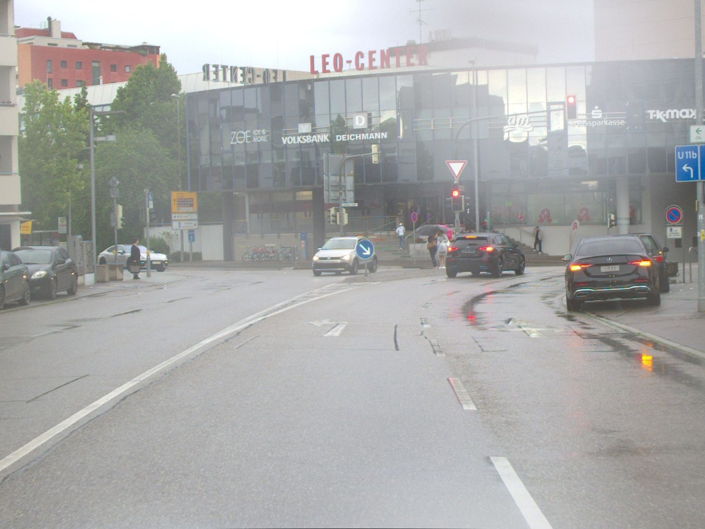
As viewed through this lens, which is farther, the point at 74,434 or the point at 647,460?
the point at 74,434

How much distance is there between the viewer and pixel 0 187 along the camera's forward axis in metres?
59.5

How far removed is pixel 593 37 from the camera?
26795mm

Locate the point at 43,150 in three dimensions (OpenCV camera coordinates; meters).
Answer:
(-14.41, -5.28, 70.32)

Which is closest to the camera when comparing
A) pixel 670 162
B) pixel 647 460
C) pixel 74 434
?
pixel 647 460

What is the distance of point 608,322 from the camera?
2671 centimetres

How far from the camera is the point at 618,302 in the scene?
26.9m

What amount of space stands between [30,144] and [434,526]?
2173 inches

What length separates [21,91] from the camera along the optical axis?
61.0 m

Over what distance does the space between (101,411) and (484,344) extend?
985 cm

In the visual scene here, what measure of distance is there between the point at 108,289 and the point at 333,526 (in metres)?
38.7

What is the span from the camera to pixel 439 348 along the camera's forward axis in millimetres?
20365

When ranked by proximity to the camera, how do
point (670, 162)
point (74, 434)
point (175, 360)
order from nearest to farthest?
point (74, 434) → point (175, 360) → point (670, 162)

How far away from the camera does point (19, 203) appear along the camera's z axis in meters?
60.7

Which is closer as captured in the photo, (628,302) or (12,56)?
(628,302)

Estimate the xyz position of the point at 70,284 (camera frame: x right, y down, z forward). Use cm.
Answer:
(-794, 55, 4247)

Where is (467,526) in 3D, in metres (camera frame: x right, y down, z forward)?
(0.61, 1.37, 7.96)

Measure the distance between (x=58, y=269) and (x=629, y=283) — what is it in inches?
726

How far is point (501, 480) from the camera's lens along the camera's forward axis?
31.0ft

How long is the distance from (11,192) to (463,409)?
1933 inches

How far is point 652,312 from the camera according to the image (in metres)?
27.9

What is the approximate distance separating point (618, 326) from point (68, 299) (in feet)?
64.6
